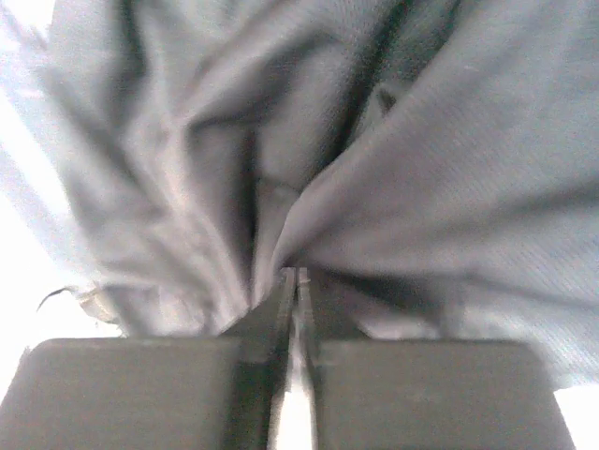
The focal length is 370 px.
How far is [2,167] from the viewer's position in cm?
23.1

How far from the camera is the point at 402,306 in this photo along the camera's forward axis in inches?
5.76

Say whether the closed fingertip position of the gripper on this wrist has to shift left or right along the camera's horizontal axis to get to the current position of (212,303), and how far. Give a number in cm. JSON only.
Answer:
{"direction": "left", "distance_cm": 4.7}

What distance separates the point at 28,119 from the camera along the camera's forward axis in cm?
20.1

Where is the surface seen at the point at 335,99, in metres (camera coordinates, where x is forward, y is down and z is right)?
(0.126, -0.044, 0.012)

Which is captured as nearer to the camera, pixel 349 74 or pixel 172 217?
pixel 349 74

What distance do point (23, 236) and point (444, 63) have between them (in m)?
0.301

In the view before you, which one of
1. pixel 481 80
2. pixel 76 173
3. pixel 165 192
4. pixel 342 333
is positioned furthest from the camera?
pixel 76 173

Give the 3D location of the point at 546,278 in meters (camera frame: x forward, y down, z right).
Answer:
(0.123, 0.017, 0.083)

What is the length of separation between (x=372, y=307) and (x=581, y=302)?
2.78 inches

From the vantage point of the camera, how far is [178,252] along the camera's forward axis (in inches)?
7.87

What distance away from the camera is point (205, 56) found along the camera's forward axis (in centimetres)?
13.8

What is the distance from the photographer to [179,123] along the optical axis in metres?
0.146

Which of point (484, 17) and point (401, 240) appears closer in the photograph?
point (484, 17)

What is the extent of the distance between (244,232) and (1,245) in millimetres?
238

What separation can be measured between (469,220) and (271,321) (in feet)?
0.262

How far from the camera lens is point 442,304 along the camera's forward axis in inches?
5.63

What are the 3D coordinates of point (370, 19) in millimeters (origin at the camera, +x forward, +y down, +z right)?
(108, -62, 21)

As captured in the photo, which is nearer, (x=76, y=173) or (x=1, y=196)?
(x=76, y=173)

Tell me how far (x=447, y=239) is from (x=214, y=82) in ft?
0.333

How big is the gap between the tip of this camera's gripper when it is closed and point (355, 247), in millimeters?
27

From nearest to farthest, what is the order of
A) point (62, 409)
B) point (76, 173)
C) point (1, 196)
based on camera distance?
point (62, 409), point (76, 173), point (1, 196)

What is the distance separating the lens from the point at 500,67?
0.345 ft

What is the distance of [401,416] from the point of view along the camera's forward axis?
40mm

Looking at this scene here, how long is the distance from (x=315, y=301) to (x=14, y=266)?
30.5 centimetres

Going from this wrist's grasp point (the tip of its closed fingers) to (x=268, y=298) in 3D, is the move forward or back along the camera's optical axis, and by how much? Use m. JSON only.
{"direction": "back", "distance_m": 0.040}

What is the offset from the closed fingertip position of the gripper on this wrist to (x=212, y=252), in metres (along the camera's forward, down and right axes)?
(0.025, -0.008, -0.040)
